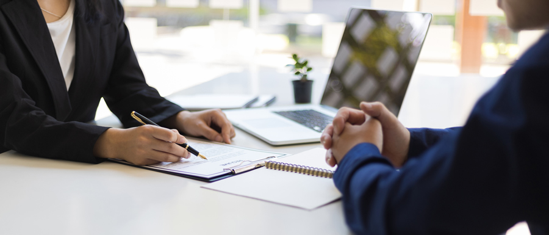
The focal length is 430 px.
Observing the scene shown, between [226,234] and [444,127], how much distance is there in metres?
0.95

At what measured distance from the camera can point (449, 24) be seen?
15.0ft

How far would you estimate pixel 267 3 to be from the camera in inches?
213

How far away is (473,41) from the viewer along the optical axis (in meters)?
4.67

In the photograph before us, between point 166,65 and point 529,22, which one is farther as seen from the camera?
point 166,65

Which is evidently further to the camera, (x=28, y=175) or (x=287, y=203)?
(x=28, y=175)

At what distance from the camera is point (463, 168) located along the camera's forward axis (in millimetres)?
418

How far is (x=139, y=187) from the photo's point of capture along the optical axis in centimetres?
78

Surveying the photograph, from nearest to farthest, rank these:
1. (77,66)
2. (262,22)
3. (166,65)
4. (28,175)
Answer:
(28,175)
(77,66)
(166,65)
(262,22)

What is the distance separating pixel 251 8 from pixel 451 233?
5.31 m

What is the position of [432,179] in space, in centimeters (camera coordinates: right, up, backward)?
(16, -6, -44)

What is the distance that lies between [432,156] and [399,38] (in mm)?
963

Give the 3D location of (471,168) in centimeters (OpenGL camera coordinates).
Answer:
(19, -5, -42)

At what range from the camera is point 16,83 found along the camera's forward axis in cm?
100

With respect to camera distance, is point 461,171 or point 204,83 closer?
point 461,171

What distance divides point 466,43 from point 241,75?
3080 mm

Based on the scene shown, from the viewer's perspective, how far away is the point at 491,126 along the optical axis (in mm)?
409

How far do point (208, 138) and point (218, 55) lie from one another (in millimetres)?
4619

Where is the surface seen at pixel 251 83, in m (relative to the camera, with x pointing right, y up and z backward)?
(-0.13, 0.18, -2.32)

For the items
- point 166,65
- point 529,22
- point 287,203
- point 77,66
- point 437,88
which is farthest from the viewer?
point 166,65

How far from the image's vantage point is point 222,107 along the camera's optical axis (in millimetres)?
1555

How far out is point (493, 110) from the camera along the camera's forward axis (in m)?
0.42

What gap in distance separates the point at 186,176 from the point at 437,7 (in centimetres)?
425
